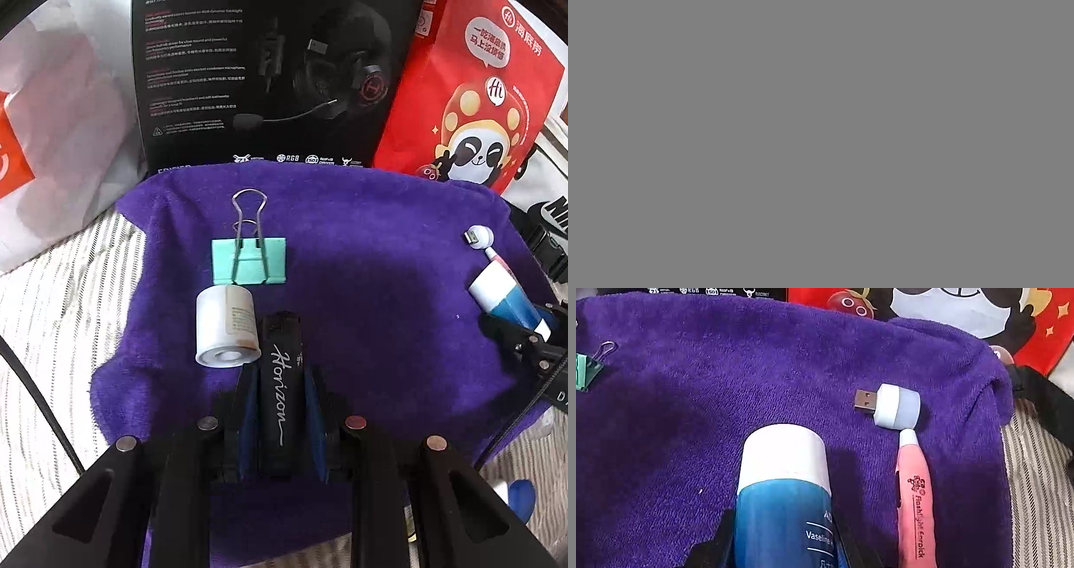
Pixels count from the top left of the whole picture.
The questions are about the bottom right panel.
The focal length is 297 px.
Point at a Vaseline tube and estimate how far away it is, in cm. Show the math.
Pixel: (783, 502)
Opposite edges: (734, 527), (833, 527)
Apparent span = 833 - 734 = 99 px
Actual span: about 3.4 cm
Distance = focal length * actual span / apparent span = 297 * 3.4 / 99 = 10.2 cm
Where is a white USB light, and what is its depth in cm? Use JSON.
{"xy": [893, 405], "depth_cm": 14.2}
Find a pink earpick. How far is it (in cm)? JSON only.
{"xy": [914, 508], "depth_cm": 11.9}
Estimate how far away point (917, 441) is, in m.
0.140
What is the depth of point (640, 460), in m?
0.147
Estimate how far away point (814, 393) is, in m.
0.169
